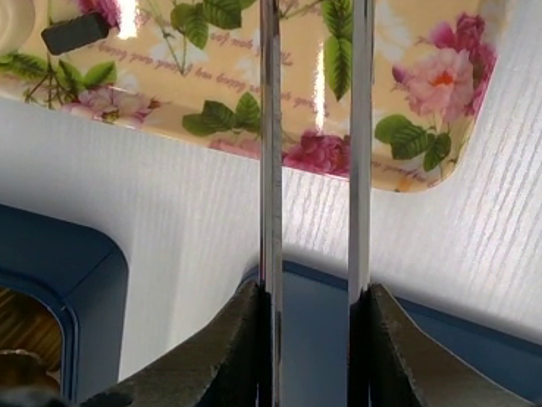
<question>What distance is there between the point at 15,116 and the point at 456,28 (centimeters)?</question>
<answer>19.8 centimeters.</answer>
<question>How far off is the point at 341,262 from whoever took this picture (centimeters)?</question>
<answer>27.0 centimeters.</answer>
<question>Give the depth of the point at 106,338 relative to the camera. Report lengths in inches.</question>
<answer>11.2 inches.</answer>
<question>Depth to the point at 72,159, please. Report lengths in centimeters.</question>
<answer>27.8 centimeters.</answer>
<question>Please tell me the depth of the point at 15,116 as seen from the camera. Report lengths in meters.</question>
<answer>0.275 meters.</answer>
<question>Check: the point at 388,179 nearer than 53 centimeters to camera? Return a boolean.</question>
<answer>True</answer>
